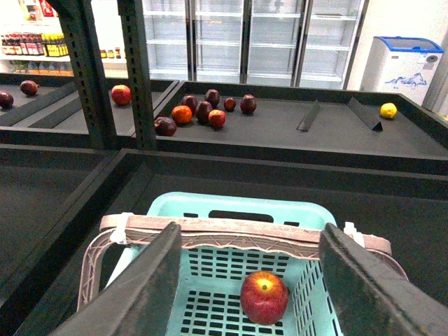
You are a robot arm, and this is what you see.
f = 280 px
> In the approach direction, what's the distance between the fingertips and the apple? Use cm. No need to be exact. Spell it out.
Twenty centimetres.
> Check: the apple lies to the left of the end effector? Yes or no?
No.
